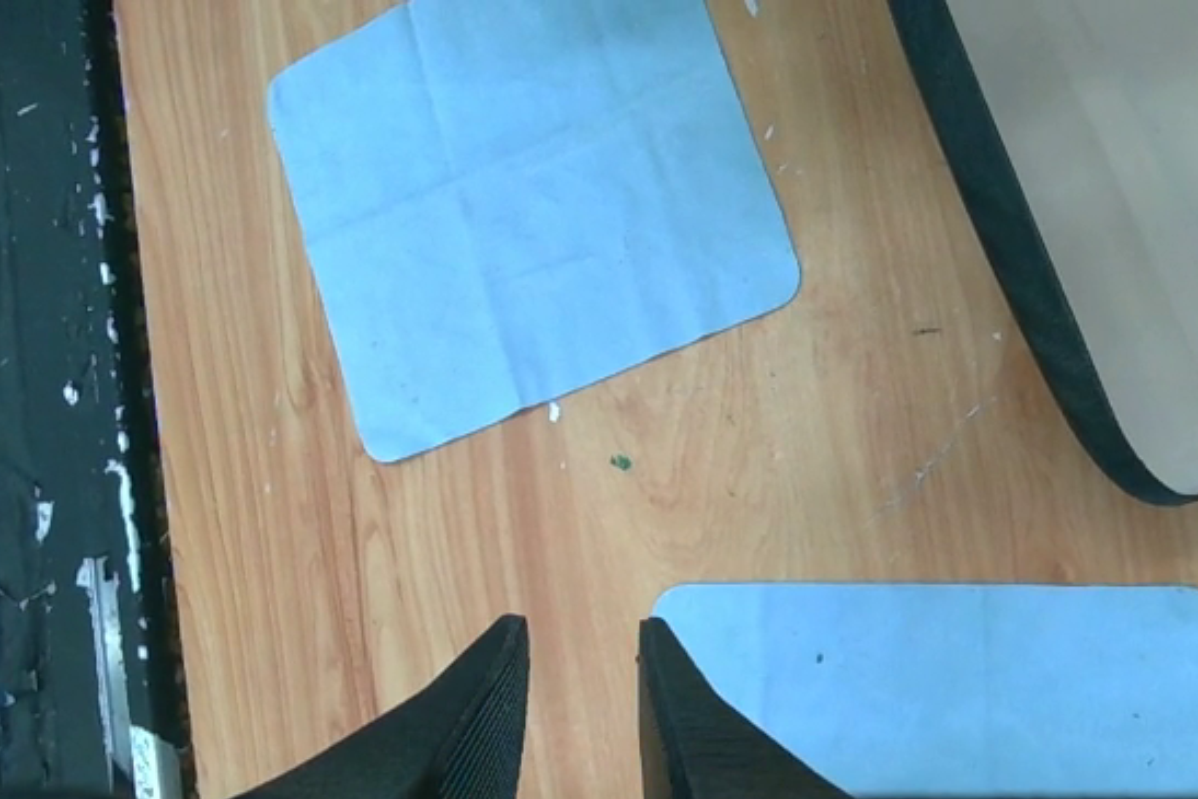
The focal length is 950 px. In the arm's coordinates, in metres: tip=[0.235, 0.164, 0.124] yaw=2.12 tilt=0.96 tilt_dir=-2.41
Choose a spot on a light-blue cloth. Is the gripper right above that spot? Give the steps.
Light-blue cloth: pixel (533, 195)
Spot straight below the gripper: (698, 618)
Gap right in the image ≈ -0.048 m
Gap up in the image ≈ 0.122 m
Image right, in the arm's axes = (cos(yaw), sin(yaw)) = (cos(2.12), sin(2.12)) = (-0.522, 0.853)
Image up, in the arm's axes = (-sin(yaw), cos(yaw)) = (-0.853, -0.522)
Move = gap right · image right + gap up · image up = -0.048 · (-0.522, 0.853) + 0.122 · (-0.853, -0.522) = (-0.079, -0.105) m
Goal = tip + move = (0.235, 0.164) + (-0.079, -0.105) = (0.156, 0.059) m
Distance to move = √((-0.079)² + (-0.105)²) = 0.131 m
Lined up (within 0.02 m)? 0.131 ≥ 0.02, so no
